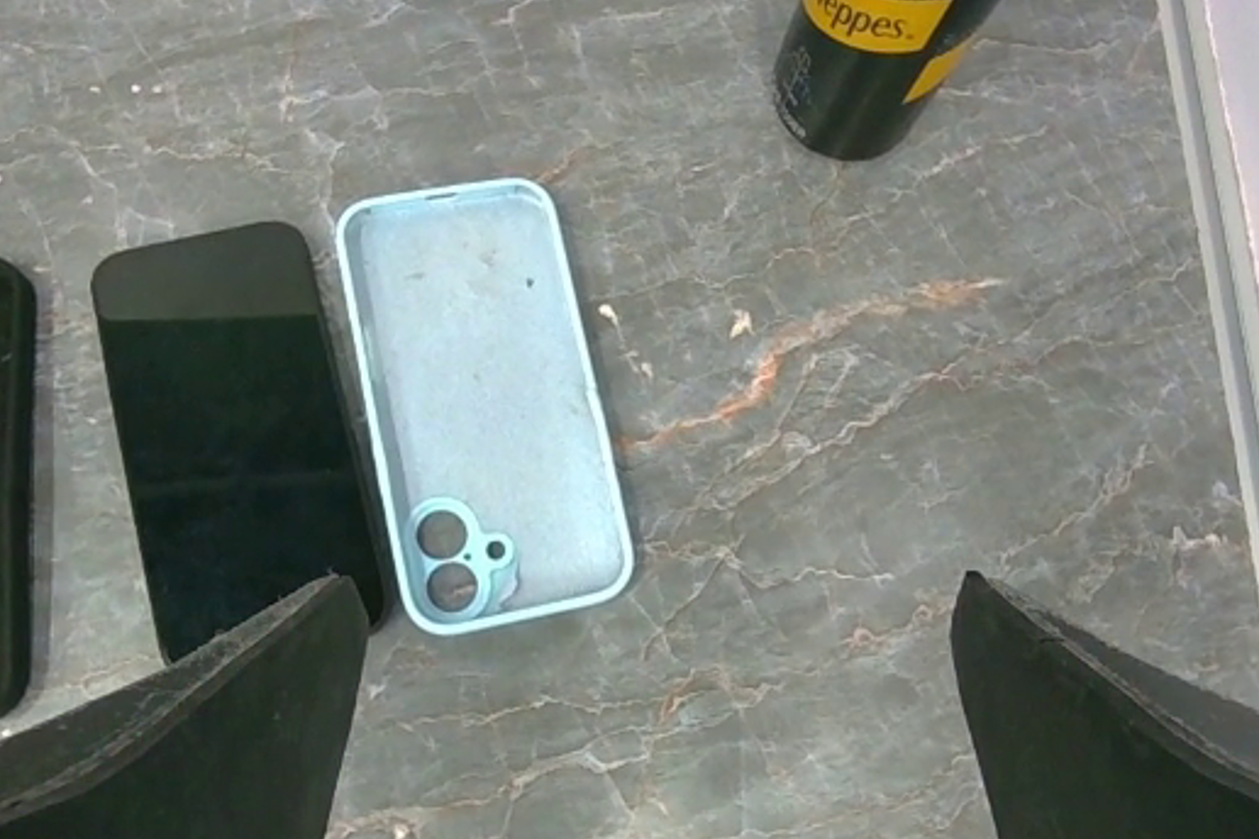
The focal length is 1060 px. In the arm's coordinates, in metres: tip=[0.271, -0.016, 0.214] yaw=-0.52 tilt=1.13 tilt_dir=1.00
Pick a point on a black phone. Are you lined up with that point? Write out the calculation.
Black phone: pixel (254, 508)
Where the gripper would land if lowered vertically: (597, 685)
Gap right in the picture ≈ -0.112 m
Gap up in the picture ≈ 0.056 m
Picture right, in the arm's axes = (cos(yaw), sin(yaw)) = (cos(-0.52), sin(-0.52)) = (0.868, -0.497)
Picture up, in the arm's axes = (-sin(yaw), cos(yaw)) = (0.497, 0.868)
Move = gap right × picture right + gap up × picture up = -0.112 × (0.868, -0.497) + 0.056 × (0.497, 0.868) = (-0.069, 0.104) m
New position = tip + move = (0.271, -0.016) + (-0.069, 0.104) = (0.202, 0.088) m
Length of the move = √((-0.069)² + 0.104²) = 0.125 m
Lined up (within 0.02 m)? 0.125 ≥ 0.02, so no
